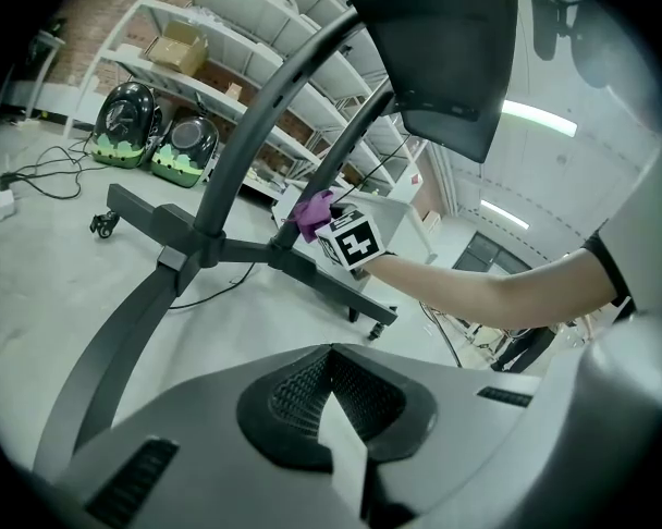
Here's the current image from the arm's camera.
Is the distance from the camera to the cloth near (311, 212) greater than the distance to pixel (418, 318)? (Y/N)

N.

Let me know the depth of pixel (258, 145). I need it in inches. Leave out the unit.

7.9

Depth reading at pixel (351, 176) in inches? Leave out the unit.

86.0

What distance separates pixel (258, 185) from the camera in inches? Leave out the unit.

45.0

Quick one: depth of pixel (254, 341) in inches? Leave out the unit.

11.2

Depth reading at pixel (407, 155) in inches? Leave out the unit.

67.2

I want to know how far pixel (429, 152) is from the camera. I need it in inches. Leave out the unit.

107.1

